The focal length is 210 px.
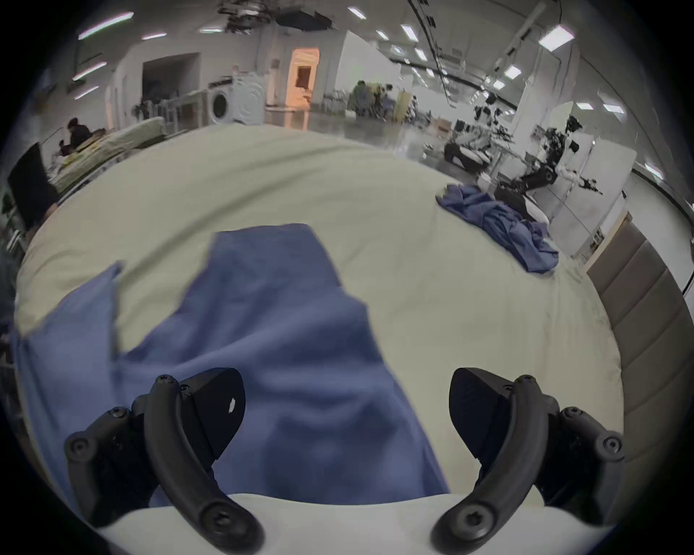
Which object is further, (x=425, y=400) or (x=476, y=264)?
(x=476, y=264)

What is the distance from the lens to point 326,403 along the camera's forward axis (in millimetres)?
125

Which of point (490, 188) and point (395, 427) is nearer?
point (395, 427)

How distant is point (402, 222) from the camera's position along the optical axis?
1.014ft

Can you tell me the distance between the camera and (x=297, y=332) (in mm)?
152

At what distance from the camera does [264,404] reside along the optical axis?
117mm

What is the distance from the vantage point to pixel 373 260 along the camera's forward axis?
0.773 feet

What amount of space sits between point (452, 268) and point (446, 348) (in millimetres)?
125

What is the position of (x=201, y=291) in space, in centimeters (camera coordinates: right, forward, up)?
(-13.6, 16.1, -1.3)

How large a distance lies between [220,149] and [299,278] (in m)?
0.545

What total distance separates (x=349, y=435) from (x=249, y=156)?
55.6 centimetres

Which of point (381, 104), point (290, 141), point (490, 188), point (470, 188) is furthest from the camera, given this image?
point (381, 104)

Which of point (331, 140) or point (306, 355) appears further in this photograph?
point (331, 140)

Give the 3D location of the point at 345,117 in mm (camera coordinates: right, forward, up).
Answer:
(-54, 4546, 4418)

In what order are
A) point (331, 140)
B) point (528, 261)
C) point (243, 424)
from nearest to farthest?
point (243, 424) < point (528, 261) < point (331, 140)

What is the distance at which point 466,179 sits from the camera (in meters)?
2.497

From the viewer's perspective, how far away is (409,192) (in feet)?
1.328

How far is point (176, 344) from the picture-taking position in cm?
12.5

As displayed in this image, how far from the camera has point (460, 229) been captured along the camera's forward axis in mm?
343

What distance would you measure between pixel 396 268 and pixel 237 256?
0.577 ft

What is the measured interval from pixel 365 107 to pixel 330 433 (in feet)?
23.756

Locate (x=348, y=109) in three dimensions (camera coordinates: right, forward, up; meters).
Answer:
(0.040, 4.925, 5.178)

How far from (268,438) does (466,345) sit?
0.194 meters
